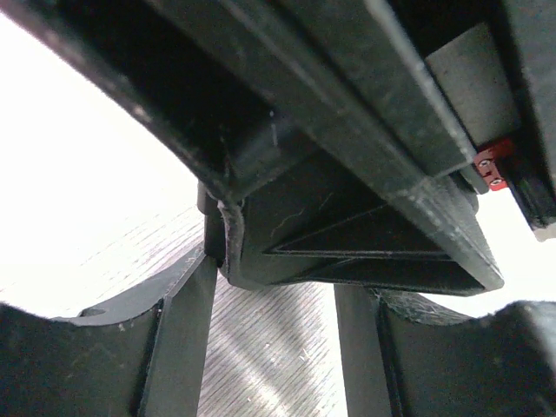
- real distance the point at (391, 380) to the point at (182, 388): 5.7 cm
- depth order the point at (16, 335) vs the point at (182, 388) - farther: The point at (182, 388)
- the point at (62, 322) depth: 4.3 cm
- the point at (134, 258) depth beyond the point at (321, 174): 9.4 cm
